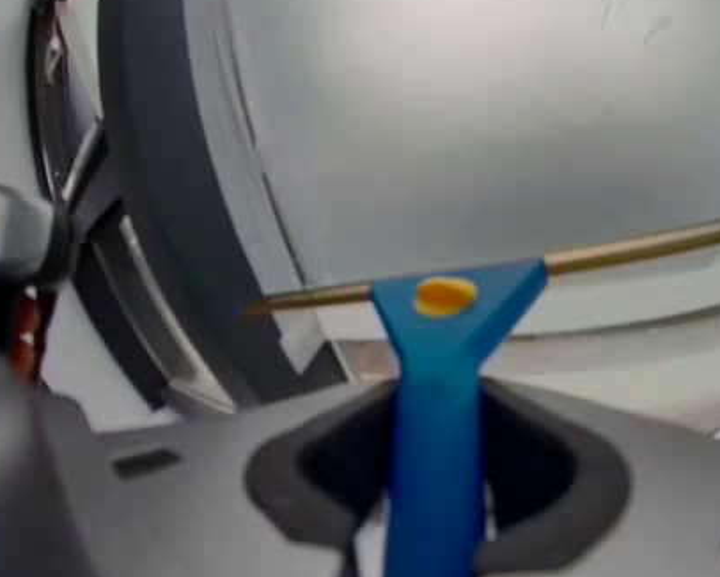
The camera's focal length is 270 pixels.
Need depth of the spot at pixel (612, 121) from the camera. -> It's about 10.8 cm away.
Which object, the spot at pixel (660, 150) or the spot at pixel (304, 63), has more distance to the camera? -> The spot at pixel (304, 63) lies farther out.
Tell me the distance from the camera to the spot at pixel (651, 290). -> The camera is 14.6 cm from the spot at pixel (651, 290).
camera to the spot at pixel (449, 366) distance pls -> Estimated at 9.6 cm.
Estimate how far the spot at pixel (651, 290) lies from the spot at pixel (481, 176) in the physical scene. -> About 19.1 cm.
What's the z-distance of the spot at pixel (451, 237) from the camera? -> Around 21.4 cm.
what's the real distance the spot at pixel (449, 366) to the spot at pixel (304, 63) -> My estimate is 26.5 cm.
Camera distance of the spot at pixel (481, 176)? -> About 17.7 cm.
